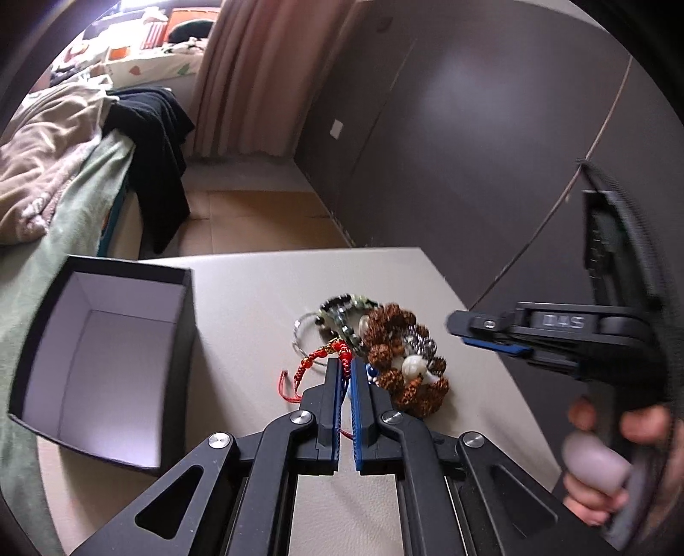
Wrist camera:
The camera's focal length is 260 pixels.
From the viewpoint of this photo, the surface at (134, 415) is 0.113 m away.
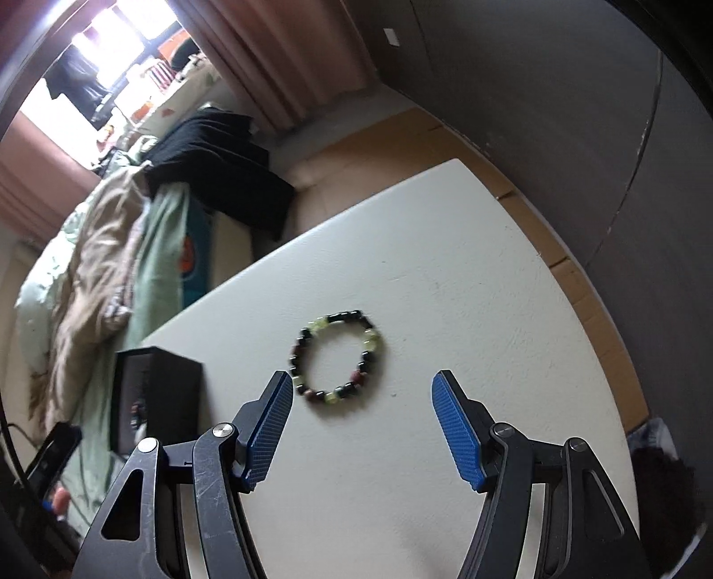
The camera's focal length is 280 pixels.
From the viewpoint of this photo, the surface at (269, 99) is 1.014 m away.
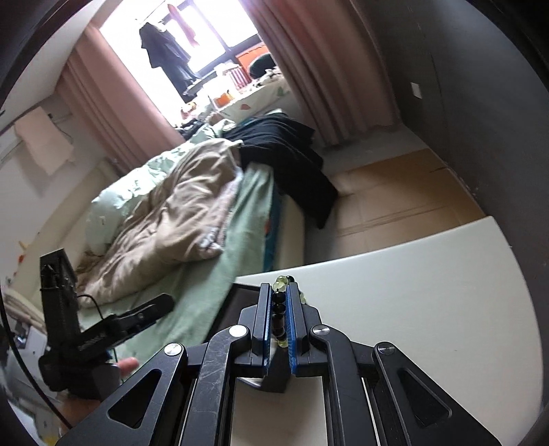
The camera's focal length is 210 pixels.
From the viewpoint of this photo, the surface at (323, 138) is 1.389 m away.
